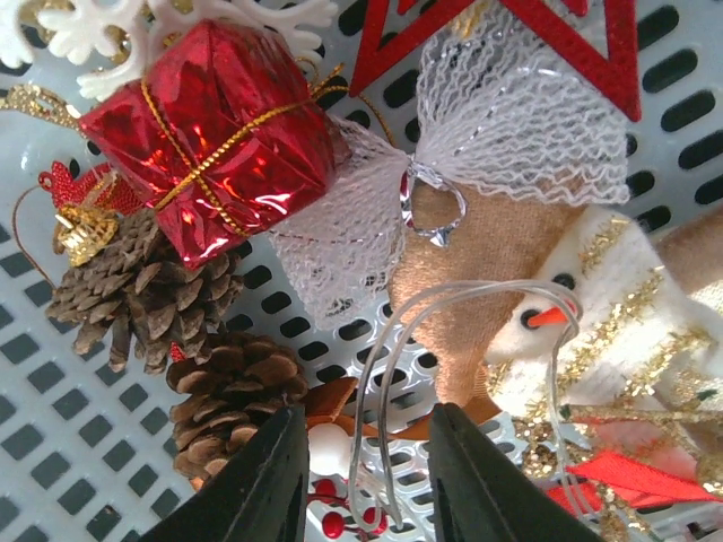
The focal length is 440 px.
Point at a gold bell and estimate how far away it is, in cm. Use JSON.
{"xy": [88, 230], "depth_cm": 9.6}
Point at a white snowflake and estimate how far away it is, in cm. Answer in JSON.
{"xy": [79, 28], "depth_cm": 8.1}
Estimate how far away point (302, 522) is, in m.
0.10
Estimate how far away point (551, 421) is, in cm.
10.5
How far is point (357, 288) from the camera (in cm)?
10.6
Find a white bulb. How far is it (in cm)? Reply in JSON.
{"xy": [330, 443], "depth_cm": 13.4}
